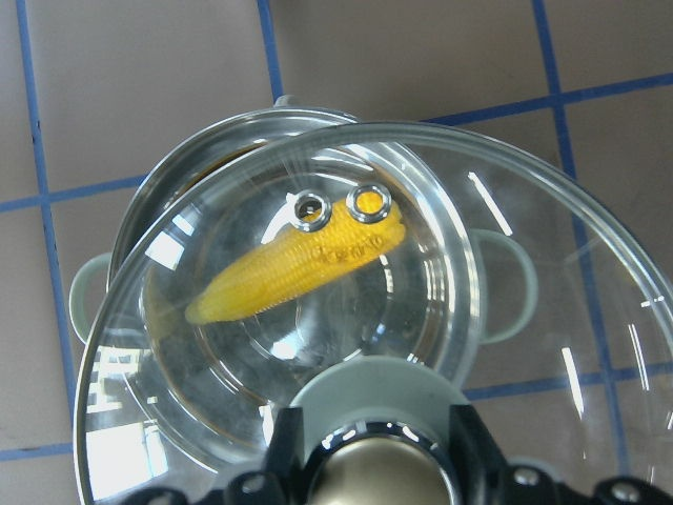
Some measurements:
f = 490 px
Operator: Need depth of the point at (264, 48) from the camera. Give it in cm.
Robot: about 45.1 centimetres
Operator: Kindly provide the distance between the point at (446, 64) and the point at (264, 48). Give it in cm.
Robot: about 16.7 centimetres
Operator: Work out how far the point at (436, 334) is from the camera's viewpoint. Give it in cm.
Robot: about 28.6 centimetres
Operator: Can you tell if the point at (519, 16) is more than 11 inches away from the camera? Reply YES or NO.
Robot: YES
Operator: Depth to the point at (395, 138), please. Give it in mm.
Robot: about 210 millimetres
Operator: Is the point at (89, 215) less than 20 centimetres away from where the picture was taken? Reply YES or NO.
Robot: NO
